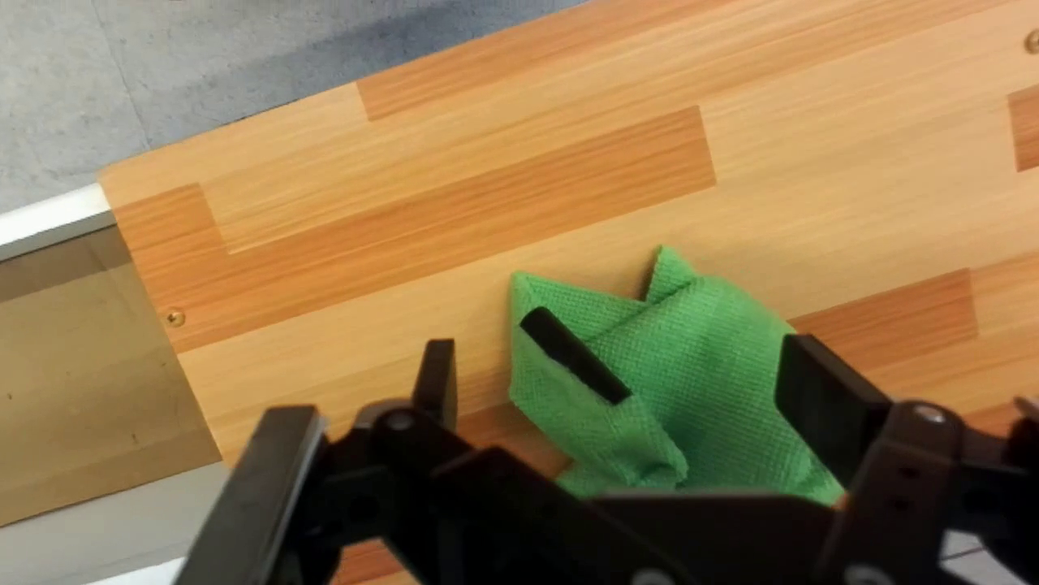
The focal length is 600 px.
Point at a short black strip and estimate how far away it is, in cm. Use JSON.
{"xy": [575, 356], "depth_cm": 20.8}
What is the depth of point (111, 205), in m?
0.233
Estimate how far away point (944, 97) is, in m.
0.213
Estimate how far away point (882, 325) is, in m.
0.232
